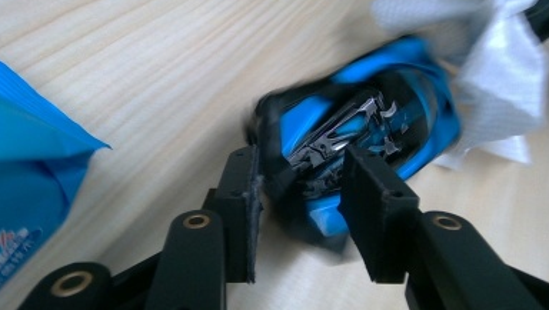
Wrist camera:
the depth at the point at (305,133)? ~12.4 centimetres
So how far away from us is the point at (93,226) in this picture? ~11.9 centimetres
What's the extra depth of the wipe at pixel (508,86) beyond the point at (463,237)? ~7.4 centimetres
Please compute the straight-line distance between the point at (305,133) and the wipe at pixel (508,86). ~9.5 centimetres
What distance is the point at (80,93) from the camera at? ~13.5 centimetres
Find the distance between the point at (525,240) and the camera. ~18.9 centimetres
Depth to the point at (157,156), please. ~13.6 centimetres
